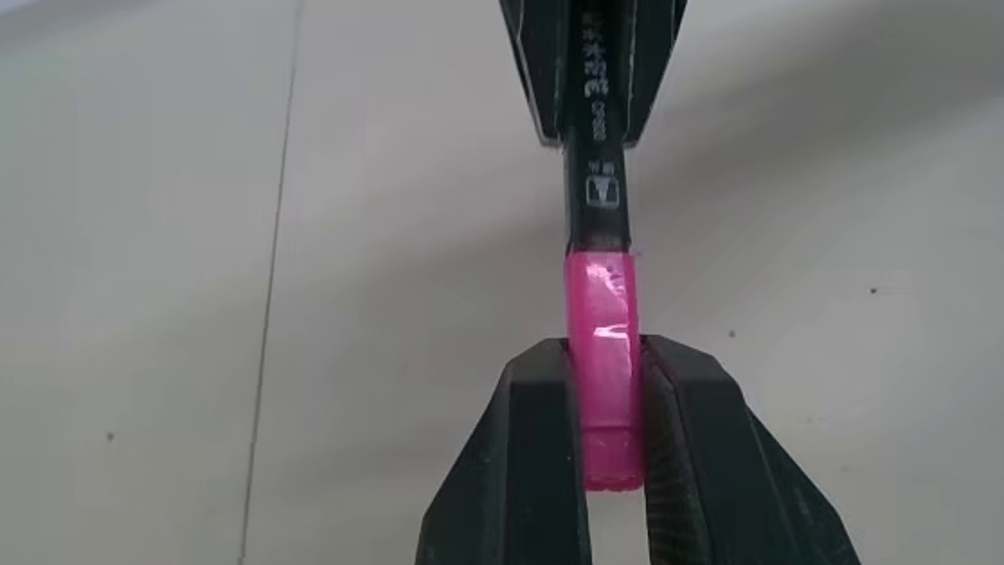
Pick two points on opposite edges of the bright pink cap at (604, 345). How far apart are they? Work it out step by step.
Actual size ≈ 3.1 cm
Endpoints: (599, 253), (613, 490)
Size in the image = √((613 − 599)² + (490 − 253)²) = 237 px
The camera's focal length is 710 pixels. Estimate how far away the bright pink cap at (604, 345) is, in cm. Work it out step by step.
Distance from the camera = focal length × actual size ÷ size in the image = 710 × 3.1 ÷ 237 = 9.3 cm
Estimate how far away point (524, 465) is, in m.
0.069
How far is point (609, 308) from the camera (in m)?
0.095
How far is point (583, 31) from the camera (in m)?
0.109
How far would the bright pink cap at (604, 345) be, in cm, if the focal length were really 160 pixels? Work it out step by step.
Distance from the camera = focal length × actual size ÷ size in the image = 160 × 3.1 ÷ 237 = 2.1 cm
